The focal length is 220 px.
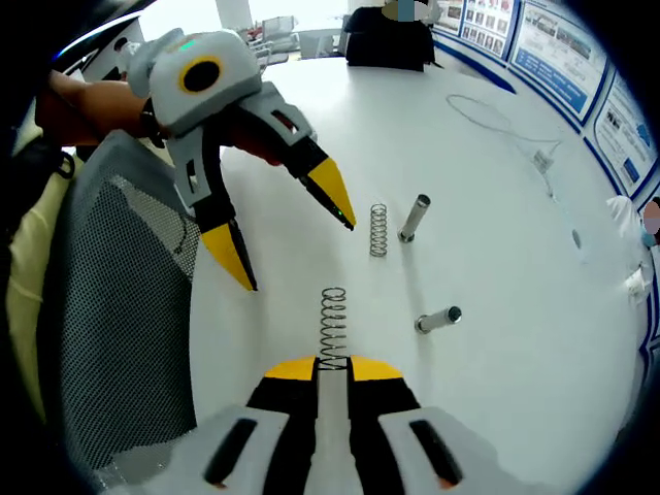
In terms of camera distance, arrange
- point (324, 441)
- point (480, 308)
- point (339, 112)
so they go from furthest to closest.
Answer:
point (339, 112)
point (480, 308)
point (324, 441)

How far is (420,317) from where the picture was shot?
6.85 inches

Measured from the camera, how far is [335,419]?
0.14 m

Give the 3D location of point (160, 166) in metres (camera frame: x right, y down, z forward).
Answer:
(-0.198, -0.100, 0.173)

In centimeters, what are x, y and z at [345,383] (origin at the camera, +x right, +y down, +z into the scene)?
(1.0, 10.4, 15.5)

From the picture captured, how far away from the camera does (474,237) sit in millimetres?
205

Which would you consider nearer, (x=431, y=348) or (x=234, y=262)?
(x=234, y=262)

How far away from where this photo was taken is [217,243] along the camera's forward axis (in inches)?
4.93

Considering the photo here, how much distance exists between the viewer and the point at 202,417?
0.14m

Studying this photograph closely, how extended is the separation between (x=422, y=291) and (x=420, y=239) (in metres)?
0.05

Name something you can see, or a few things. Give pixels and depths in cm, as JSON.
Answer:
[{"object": "loose spring", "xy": [378, 230], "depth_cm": 21.0}]

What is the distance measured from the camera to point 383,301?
7.16 inches

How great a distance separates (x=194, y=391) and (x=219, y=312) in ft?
0.29

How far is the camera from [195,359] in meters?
0.16

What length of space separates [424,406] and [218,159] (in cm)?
26.3

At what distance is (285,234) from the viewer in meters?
0.21

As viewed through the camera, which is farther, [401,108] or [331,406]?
[401,108]

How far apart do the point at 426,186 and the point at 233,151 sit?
0.898 feet
